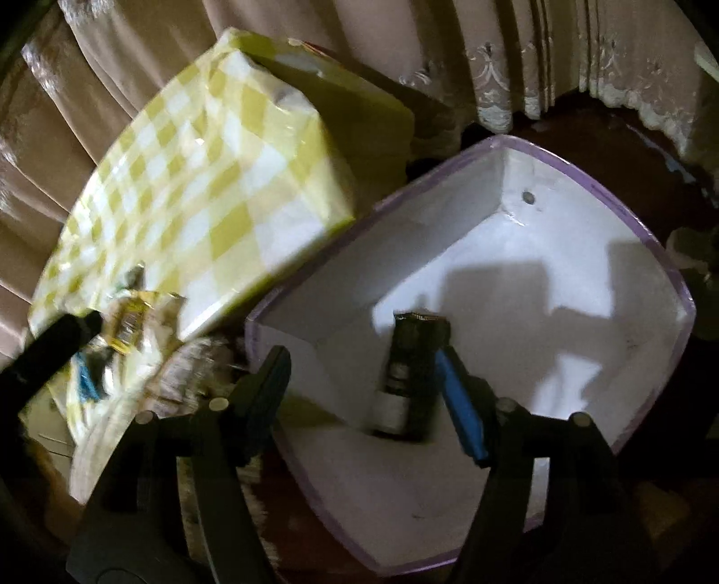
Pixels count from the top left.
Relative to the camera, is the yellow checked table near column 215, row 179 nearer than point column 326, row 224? No
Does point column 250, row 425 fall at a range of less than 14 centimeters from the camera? Yes
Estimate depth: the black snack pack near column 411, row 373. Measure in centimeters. 24.3 centimeters
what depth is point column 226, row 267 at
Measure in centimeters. 22.8 centimeters
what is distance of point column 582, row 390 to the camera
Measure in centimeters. 18.8 centimeters
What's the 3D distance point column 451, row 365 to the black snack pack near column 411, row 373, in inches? 6.0 inches
